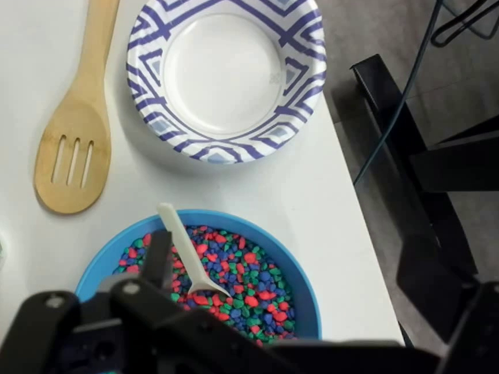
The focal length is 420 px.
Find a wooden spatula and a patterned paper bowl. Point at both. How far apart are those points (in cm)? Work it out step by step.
Wooden spatula: pixel (73, 157), depth ≈ 35.5 cm
Patterned paper bowl: pixel (227, 63), depth ≈ 35.1 cm
Difference across the image ≈ 15.1 cm
Depth difference = 35.5 - 35.1 = 0.4 cm
Straight-line distance = √(difference across the image² + depth difference²) = √(15.1² + 0.4²) = 15.1 cm
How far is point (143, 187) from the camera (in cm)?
35.6
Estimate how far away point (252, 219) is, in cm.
35.6
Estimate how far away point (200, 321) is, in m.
0.094
